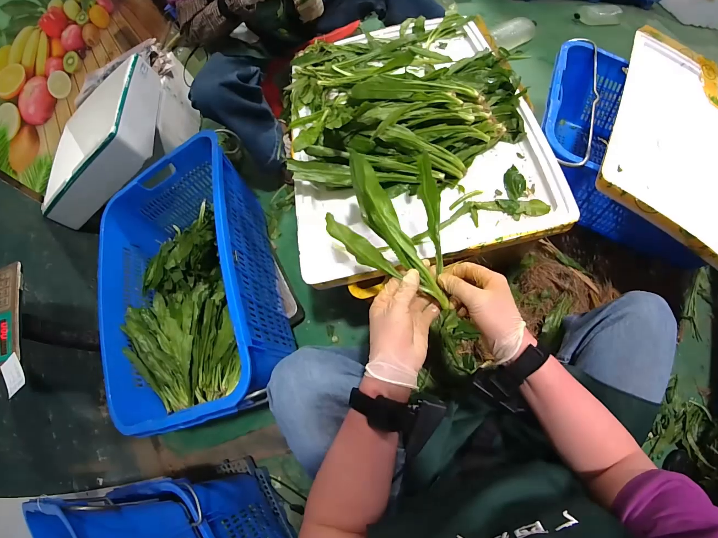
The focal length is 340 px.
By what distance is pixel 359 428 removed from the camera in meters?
0.34

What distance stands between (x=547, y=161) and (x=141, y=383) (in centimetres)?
95.2

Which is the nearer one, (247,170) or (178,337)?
(178,337)

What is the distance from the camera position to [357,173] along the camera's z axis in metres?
0.41

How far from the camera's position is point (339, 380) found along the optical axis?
41.0 centimetres

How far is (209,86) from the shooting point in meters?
0.63

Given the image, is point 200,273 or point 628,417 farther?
point 200,273

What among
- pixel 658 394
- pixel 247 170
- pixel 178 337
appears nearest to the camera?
pixel 658 394

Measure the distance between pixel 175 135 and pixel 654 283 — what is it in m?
1.60

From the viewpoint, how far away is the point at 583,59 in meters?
0.63

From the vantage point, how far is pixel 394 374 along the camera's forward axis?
0.35 meters

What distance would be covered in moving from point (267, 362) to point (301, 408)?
0.701ft

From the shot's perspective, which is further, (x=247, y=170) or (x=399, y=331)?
(x=247, y=170)

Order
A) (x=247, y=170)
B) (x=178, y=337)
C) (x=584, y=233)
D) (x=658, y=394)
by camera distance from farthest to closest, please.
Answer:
(x=247, y=170)
(x=584, y=233)
(x=178, y=337)
(x=658, y=394)

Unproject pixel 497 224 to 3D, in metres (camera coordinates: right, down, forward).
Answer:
(0.218, -0.072, 0.503)

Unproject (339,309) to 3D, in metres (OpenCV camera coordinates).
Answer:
(-0.053, 0.106, 0.894)

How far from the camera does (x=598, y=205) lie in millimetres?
605

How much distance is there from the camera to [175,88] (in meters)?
1.08

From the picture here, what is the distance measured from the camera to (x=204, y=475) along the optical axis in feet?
2.85

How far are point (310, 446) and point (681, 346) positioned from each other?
96.8cm

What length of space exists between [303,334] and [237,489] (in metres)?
0.45

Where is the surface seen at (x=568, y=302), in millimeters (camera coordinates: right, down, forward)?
(451, 72, 629)

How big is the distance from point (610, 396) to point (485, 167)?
41.7cm
